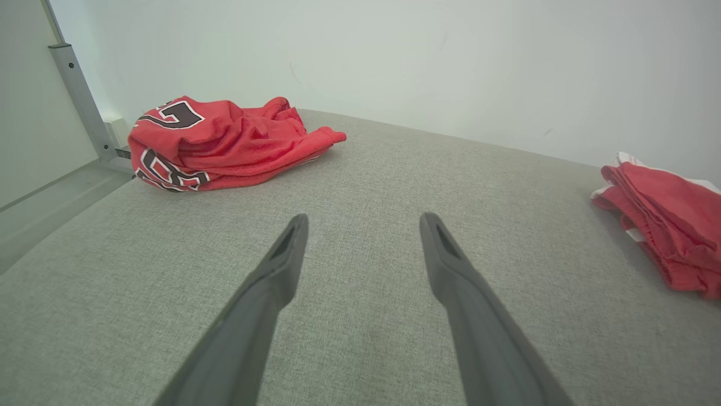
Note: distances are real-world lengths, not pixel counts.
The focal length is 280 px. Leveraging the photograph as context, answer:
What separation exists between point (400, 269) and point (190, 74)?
772 mm

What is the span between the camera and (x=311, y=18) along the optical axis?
0.556 meters

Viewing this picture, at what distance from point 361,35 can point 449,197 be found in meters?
0.451

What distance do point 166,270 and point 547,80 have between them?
2.230ft

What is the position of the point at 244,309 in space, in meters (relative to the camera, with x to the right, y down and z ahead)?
(-0.030, 0.024, 0.069)

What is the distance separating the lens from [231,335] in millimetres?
62

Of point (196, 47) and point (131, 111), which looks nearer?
point (196, 47)

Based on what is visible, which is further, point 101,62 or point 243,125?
point 101,62

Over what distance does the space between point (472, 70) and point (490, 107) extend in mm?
88

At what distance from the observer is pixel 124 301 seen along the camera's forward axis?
0.602 ft

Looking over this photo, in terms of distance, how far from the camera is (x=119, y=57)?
69.3cm

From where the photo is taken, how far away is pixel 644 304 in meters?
0.206

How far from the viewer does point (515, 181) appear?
12.85 inches

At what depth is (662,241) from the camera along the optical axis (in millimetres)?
224

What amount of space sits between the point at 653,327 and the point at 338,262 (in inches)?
9.63

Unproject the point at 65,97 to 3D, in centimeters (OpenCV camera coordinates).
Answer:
(-75.9, -30.1, 64.9)

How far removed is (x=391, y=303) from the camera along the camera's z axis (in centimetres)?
19.4

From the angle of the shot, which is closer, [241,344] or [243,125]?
[241,344]

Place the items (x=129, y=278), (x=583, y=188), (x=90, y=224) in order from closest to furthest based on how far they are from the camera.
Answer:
(x=129, y=278), (x=90, y=224), (x=583, y=188)

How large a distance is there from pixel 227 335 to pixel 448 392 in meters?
0.149

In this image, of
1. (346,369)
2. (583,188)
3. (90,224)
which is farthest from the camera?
(583,188)

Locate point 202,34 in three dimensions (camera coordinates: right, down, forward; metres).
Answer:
(-0.373, -0.422, 0.618)

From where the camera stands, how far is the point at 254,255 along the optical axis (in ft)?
0.703
